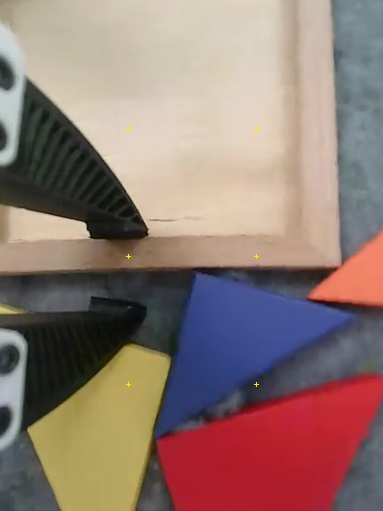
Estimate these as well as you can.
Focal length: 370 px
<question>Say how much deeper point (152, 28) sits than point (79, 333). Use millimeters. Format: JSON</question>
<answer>{"answer_mm": 43}</answer>
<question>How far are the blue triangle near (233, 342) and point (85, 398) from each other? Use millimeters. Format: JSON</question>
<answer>{"answer_mm": 50}</answer>
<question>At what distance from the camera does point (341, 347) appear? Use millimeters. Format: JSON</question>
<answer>{"answer_mm": 111}</answer>
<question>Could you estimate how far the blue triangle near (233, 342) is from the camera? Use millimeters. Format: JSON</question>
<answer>{"answer_mm": 108}</answer>
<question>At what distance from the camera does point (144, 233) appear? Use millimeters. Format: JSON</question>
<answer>{"answer_mm": 119}</answer>
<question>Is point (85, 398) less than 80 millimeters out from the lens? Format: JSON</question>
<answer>{"answer": false}</answer>
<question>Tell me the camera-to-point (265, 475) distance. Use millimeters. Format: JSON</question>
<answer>{"answer_mm": 102}</answer>
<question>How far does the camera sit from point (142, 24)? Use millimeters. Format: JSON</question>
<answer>{"answer_mm": 139}</answer>
